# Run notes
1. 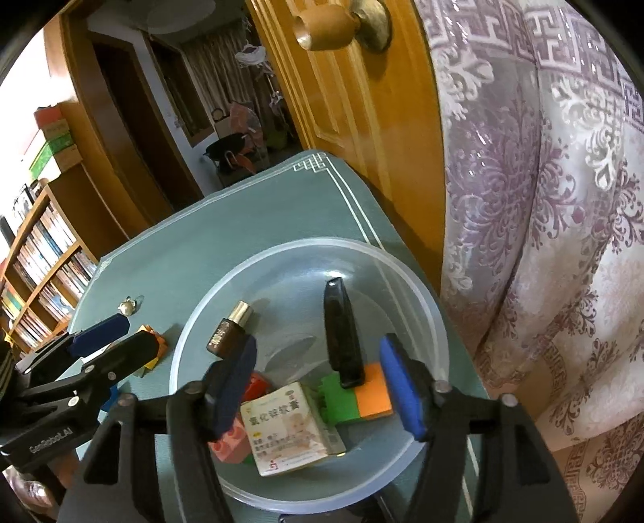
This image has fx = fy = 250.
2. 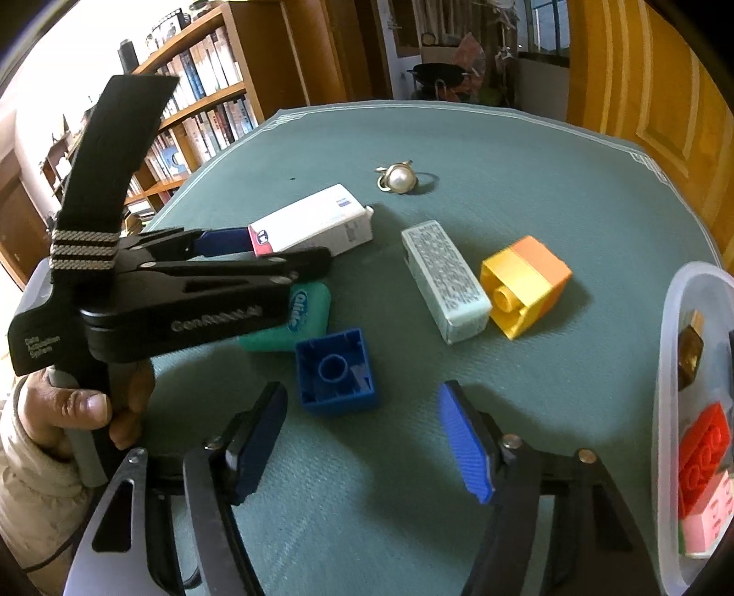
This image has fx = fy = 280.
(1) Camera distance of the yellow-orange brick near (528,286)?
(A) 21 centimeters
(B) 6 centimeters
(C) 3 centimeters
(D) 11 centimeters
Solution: D
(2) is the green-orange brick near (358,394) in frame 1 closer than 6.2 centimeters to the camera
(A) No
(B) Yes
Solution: A
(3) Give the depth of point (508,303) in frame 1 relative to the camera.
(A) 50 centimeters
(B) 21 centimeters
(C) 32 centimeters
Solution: B
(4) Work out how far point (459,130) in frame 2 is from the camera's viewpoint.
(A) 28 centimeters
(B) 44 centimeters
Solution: A
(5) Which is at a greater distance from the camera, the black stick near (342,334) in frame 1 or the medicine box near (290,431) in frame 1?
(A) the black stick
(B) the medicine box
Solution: A
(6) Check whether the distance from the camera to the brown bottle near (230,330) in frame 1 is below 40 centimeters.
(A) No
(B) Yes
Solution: B
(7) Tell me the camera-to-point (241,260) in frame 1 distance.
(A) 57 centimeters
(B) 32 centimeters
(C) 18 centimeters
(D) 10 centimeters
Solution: B
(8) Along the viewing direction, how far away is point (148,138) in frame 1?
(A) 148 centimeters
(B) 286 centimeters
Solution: A
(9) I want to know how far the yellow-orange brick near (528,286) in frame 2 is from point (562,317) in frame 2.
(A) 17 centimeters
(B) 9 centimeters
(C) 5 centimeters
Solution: C
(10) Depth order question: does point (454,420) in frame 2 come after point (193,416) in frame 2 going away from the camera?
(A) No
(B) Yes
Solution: A
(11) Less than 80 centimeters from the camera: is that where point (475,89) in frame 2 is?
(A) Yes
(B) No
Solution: B
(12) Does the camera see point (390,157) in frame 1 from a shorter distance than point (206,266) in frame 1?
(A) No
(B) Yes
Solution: B
